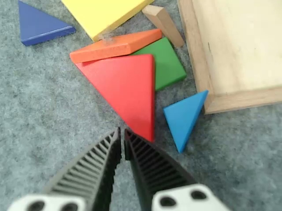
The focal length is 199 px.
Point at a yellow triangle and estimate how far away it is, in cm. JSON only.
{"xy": [103, 13], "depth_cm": 16.9}
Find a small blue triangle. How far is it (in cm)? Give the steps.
Pixel: (185, 119)
Edge pixels: (163, 108), (196, 122)
Size in the image = √((196 − 163)² + (122 − 108)²) = 36 px
True size ≈ 2.4 cm
Distance = focal length × true size / size in the image = 199 × 2.4 / 36 = 13.3 cm
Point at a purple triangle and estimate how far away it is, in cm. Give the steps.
Pixel: (40, 24)
Edge pixels: (33, 44), (47, 14)
Size in the image = √((47 − 33)² + (44 − 14)²) = 33 px
True size ≈ 2.8 cm
Distance = focal length × true size / size in the image = 199 × 2.8 / 33 = 16.9 cm
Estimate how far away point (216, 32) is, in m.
0.157
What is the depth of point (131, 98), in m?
0.144
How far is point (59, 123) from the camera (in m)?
0.156
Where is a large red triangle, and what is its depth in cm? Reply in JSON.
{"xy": [125, 90], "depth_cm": 14.5}
